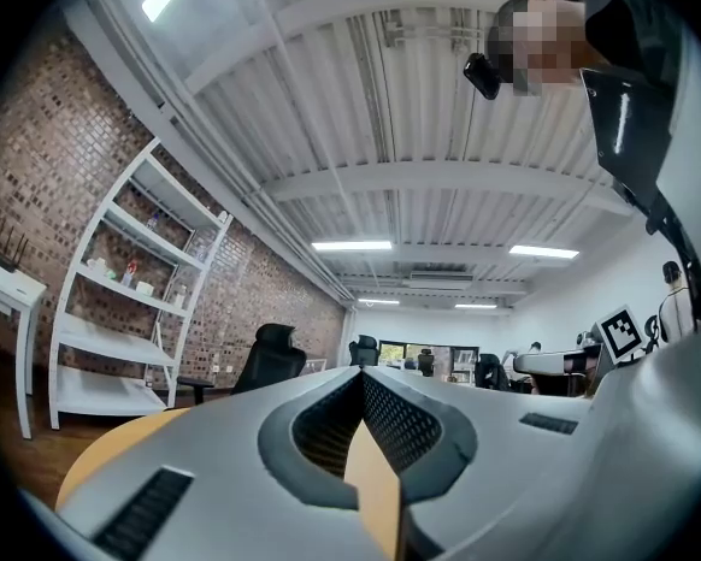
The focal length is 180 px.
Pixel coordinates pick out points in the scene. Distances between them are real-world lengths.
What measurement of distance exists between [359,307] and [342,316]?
2.501 feet

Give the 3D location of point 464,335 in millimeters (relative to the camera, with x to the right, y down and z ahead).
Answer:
(3390, 1700, 4817)

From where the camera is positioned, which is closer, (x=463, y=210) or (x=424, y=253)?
(x=463, y=210)

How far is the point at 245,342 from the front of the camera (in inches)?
99.54

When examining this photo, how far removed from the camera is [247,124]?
4.899 feet

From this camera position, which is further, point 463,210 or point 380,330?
point 380,330

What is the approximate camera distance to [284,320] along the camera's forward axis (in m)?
3.450

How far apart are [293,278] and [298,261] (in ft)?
1.203

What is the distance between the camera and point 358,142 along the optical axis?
1.604 m

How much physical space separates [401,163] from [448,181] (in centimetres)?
55.1

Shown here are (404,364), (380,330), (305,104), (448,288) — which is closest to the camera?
(305,104)

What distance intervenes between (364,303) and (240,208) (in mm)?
4334

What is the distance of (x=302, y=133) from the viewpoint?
5.156ft

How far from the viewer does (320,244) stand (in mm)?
2604

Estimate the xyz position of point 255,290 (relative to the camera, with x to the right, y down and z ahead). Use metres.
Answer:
(-1.491, 0.172, 2.734)

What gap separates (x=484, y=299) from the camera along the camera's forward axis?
470.0cm

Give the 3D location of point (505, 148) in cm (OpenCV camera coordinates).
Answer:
(153.4, -130.9, 119.1)

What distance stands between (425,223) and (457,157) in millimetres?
1186

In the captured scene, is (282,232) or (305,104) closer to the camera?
(305,104)

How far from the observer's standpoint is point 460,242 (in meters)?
2.847

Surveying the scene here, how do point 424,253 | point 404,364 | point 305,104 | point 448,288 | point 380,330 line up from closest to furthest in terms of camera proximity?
point 305,104 → point 404,364 → point 424,253 → point 448,288 → point 380,330

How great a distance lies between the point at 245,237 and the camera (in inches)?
96.91

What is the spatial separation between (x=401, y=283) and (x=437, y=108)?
3926 millimetres
